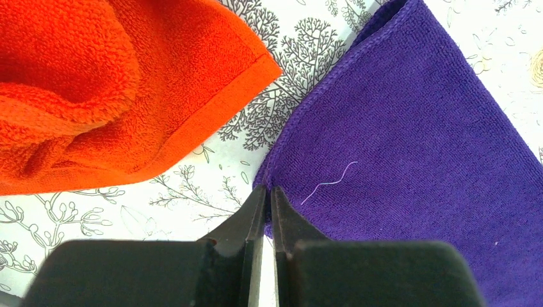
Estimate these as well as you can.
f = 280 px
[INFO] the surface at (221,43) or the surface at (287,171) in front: the surface at (221,43)
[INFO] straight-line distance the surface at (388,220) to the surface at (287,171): 85 millimeters
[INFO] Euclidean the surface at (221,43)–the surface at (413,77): 107 millimeters
